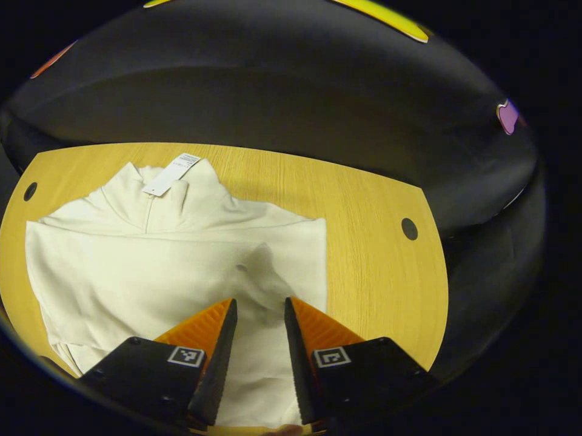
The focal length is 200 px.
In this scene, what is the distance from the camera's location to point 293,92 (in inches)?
8.18

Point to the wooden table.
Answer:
(376, 254)

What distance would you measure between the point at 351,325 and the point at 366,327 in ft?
0.091

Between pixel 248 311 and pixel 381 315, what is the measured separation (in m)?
0.209

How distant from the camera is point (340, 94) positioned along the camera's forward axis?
203 mm

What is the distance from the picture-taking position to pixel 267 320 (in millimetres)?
176

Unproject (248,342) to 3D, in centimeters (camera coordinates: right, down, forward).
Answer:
(-4.0, 15.0, 16.3)

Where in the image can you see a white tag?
(171, 174)

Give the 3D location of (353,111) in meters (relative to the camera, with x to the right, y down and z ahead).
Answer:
(0.096, -0.174, 0.231)

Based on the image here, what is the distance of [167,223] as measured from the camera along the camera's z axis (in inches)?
8.63

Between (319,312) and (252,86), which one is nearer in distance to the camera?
(319,312)

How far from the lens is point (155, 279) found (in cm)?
17.4

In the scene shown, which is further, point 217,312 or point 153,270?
point 153,270

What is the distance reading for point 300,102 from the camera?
0.729 feet

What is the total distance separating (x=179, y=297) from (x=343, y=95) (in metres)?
0.341

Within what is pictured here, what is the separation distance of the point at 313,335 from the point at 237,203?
0.700 ft

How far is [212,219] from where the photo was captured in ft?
0.768

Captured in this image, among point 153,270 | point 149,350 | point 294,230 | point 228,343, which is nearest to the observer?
point 149,350

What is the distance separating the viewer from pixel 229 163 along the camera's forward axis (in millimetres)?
307
